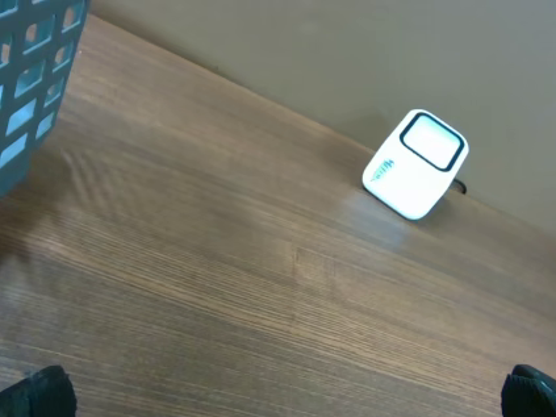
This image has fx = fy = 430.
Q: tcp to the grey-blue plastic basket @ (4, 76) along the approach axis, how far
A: 118 mm
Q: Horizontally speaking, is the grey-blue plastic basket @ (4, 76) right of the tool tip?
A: no
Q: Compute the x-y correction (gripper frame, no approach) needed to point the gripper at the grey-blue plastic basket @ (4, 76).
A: 120 mm to the left, then 55 mm up
